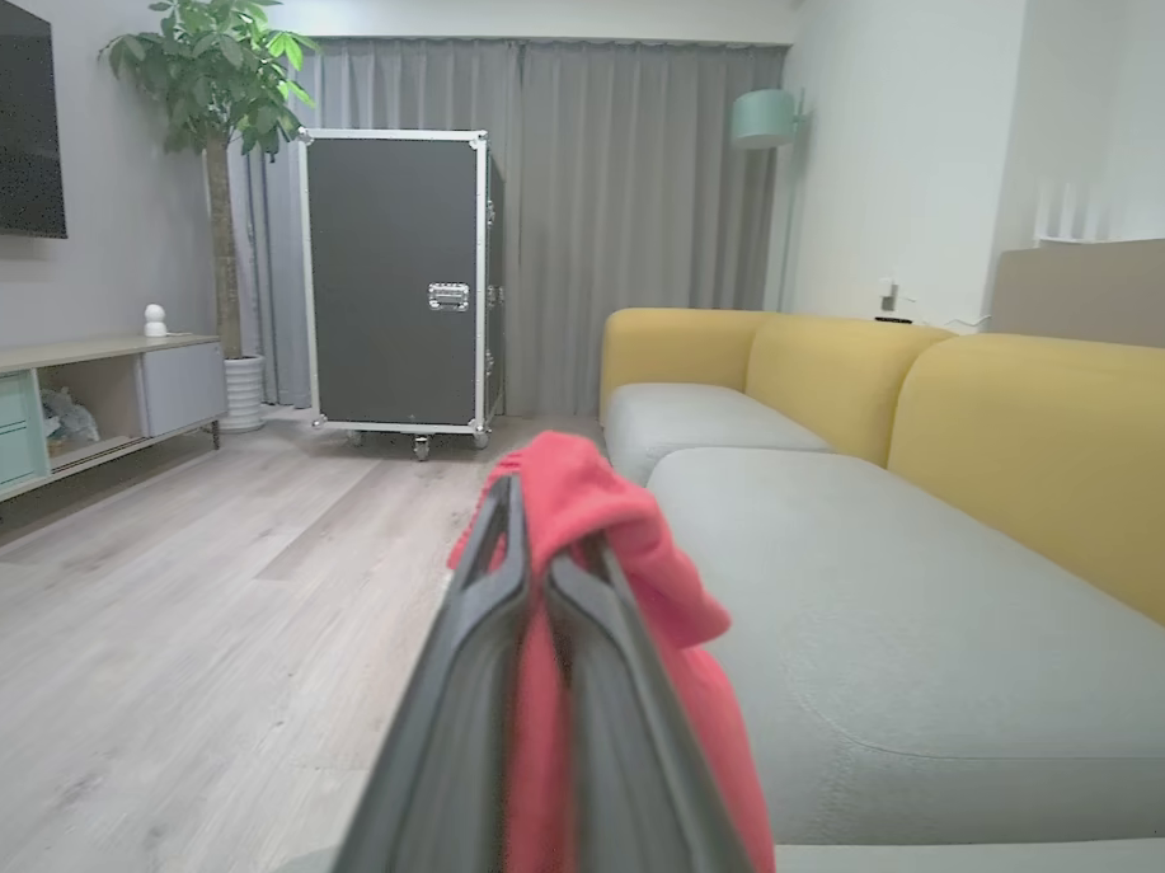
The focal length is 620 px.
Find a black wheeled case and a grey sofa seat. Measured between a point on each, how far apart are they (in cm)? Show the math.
Black wheeled case: at (391, 276), depth ≈ 240.2 cm
Grey sofa seat: at (928, 619), depth ≈ 73.1 cm
Gap across the image ≈ 133.5 cm
Depth gap = 240.2 − 73.1 = 167.1 cm
Distance = √(gap across the image² + depth gap²) = √(133.5² + 167.1²) = 213.9 cm
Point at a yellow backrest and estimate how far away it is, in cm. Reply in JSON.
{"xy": [1118, 466], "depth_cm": 90.1}
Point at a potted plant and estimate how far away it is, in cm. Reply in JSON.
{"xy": [215, 37], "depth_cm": 238.5}
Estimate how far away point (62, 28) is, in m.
2.086
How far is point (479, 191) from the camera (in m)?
2.326
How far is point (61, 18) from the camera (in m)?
2.074
